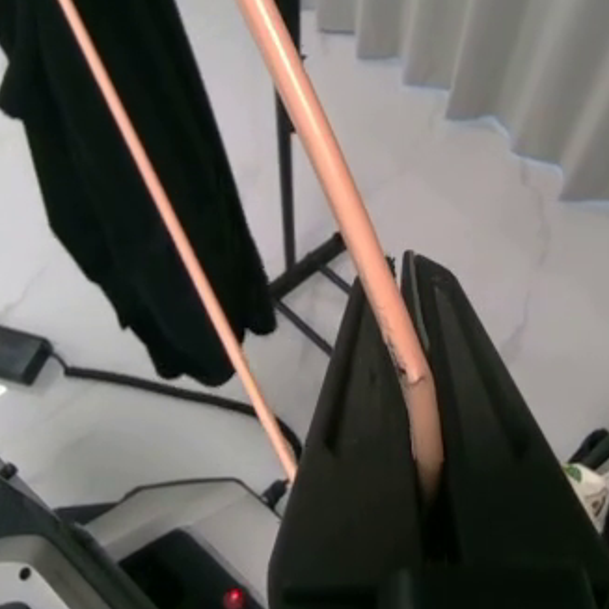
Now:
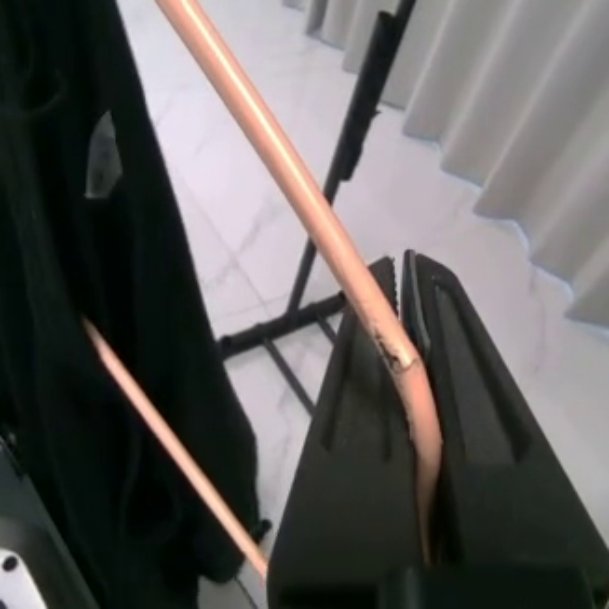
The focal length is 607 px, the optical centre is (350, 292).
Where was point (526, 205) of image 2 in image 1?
[495, 101]
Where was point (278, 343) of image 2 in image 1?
[286, 300]
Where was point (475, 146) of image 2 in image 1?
[432, 51]
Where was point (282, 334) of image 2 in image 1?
[288, 290]
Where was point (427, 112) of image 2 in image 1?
[379, 33]
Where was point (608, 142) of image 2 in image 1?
[558, 12]
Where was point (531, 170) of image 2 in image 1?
[492, 61]
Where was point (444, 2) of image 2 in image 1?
out of view
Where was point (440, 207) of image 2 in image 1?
[413, 123]
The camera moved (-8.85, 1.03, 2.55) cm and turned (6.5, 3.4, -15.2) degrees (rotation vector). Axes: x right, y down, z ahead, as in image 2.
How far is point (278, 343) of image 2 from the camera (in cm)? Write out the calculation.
Same point in image 1: (286, 300)
Lens distortion: small
Without the rotation = (286, 300) rotated by (-6.5, -3.4, 15.2) degrees = (240, 347)
Disparity in x = 240 - 278 = -38 px
Pixels from centre = 240 - 350 = -110 px
Depth = (focal length * move right - pixels from centre * move ahead) / disparity = (607 * (-8.85) - (-110) * 2.55) / (-38) = (-5371.95 - (-280.5)) / (-38) = -5091.45 / (-38) = 134.0 cm
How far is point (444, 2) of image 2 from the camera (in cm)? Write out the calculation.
Same point in image 1: out of view, so can't triangulate
Depth by eye: about 166.5 cm
